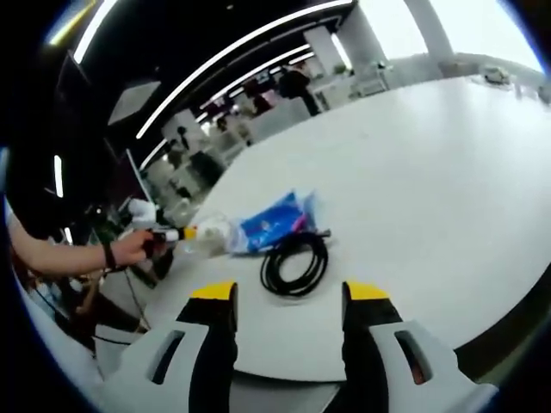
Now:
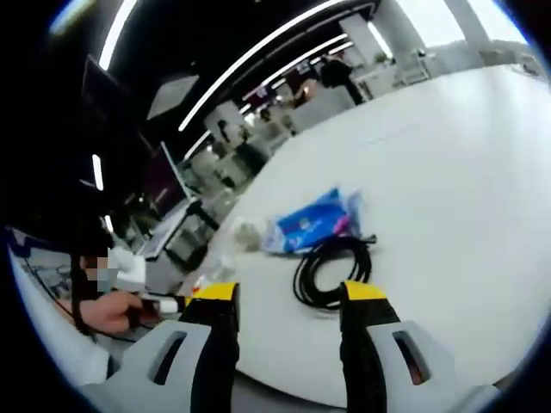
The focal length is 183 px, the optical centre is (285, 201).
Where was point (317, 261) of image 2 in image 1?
[279, 257]
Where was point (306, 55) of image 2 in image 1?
[266, 64]
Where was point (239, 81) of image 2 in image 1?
[199, 89]
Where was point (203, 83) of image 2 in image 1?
[164, 90]
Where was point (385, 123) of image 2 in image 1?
[338, 133]
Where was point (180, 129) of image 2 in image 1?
[138, 136]
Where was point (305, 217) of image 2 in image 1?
[265, 219]
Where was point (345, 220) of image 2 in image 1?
[302, 219]
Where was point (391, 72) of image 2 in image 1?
[348, 83]
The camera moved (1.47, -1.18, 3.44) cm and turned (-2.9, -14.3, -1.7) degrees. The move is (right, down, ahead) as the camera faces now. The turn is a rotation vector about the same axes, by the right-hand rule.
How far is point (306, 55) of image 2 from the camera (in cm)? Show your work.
In image 1: (266, 64)
Lens distortion: too large to triangulate
Estimated depth: about 313.9 cm
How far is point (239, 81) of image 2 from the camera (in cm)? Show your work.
In image 1: (199, 89)
Lens distortion: too large to triangulate
Estimated depth: about 358.4 cm
